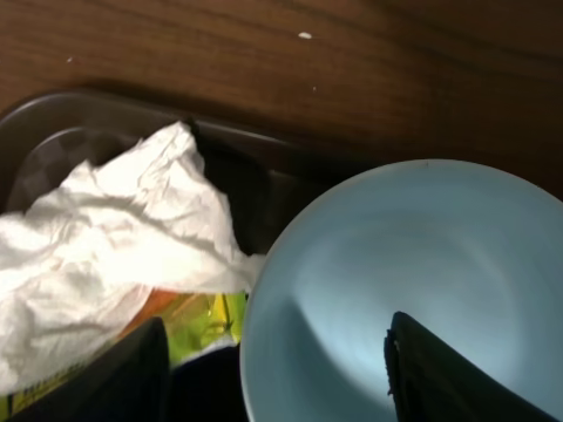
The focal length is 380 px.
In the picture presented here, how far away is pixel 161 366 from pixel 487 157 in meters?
0.157

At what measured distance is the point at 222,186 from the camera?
0.169 m

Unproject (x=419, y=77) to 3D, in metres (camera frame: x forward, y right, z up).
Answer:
(0.175, 0.063, 0.061)

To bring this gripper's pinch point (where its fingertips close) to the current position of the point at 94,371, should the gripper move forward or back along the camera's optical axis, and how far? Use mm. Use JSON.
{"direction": "back", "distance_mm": 29}

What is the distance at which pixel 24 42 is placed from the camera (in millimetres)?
183

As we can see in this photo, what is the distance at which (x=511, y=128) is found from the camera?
171 mm

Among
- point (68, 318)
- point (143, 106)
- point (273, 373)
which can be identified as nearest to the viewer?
point (273, 373)

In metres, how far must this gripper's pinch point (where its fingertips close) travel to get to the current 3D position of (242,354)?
0.022

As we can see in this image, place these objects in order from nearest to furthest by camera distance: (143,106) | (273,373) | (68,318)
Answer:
1. (273,373)
2. (68,318)
3. (143,106)

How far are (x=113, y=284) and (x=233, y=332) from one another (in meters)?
0.049

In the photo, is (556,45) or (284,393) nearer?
(284,393)

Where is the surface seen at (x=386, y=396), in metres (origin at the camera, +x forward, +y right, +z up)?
(0.148, 0.041, -0.072)

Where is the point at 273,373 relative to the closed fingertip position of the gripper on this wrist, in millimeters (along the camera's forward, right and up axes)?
(25, 0, -17)

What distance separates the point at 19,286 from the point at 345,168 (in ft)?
0.439

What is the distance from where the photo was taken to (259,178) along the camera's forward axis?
0.169 metres

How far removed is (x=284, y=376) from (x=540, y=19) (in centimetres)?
19.2

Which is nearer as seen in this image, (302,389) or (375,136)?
(302,389)

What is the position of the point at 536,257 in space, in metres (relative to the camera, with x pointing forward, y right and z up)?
(0.124, 0.082, -0.015)

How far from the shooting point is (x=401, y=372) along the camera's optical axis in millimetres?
85

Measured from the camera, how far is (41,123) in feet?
0.553

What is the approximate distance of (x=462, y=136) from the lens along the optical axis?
0.171 metres

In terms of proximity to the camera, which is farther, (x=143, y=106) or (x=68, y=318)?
(x=143, y=106)

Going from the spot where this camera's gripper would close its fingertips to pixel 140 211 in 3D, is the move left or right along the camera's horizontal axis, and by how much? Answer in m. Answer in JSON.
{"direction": "left", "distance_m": 0.050}

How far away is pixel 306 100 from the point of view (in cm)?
17.5

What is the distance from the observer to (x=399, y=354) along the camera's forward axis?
3.42 inches

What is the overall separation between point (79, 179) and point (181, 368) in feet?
0.286

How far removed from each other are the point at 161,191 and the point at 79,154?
0.062 metres
